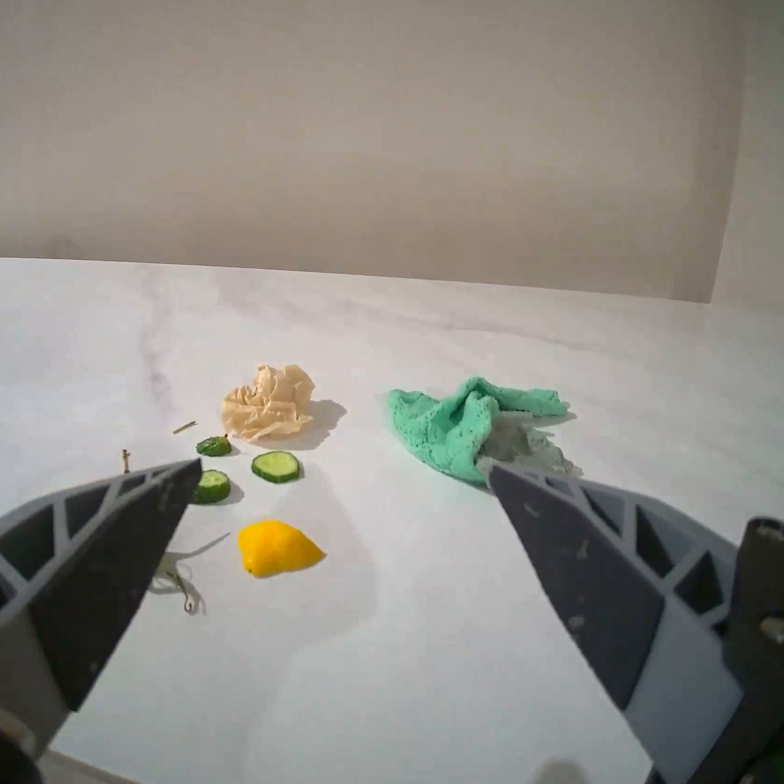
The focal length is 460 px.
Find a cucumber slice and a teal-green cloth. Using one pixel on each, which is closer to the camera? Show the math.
Cucumber slice: at (277, 467), depth ≈ 27.0 cm
Teal-green cloth: at (444, 431), depth ≈ 30.9 cm
Depths: 27.0 < 30.9
Answer: cucumber slice
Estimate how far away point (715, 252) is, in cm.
104.2
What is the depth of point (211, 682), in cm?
14.5
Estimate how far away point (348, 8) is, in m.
0.914
